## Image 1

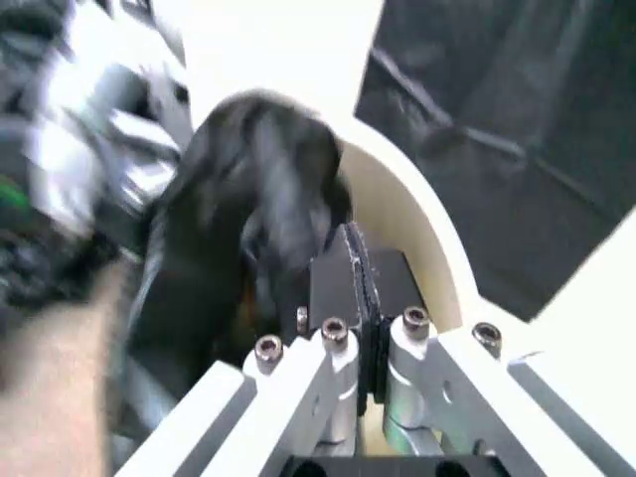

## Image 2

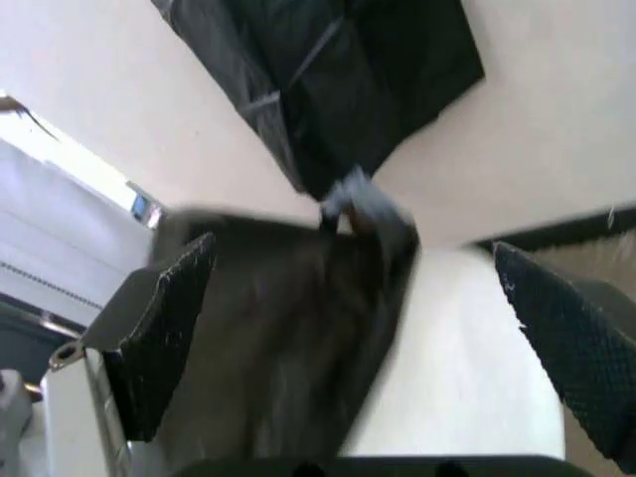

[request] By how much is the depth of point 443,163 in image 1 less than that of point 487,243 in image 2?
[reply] 11.4 inches.
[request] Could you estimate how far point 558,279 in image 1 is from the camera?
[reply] 13.4 inches.
